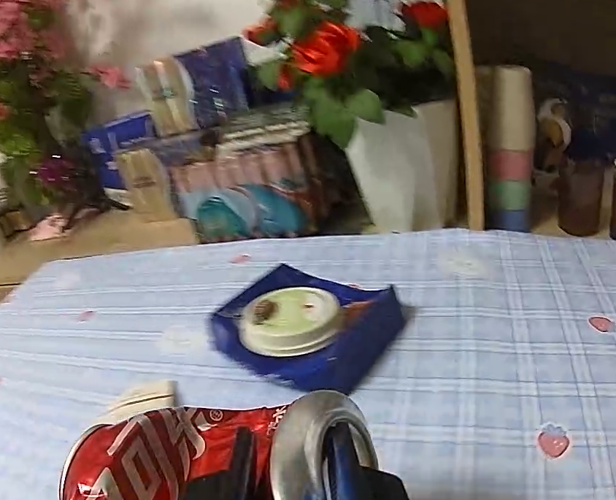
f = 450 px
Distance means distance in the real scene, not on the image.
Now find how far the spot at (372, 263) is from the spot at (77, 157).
About 89cm, straight-line.
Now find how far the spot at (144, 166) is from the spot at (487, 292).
About 71cm, straight-line.
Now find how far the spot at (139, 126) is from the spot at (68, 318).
About 55cm, straight-line.
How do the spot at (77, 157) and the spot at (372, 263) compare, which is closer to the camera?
The spot at (372, 263), I think.
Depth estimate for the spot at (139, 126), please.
It's roughly 97cm from the lens.
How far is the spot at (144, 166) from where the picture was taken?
It's 88cm away.
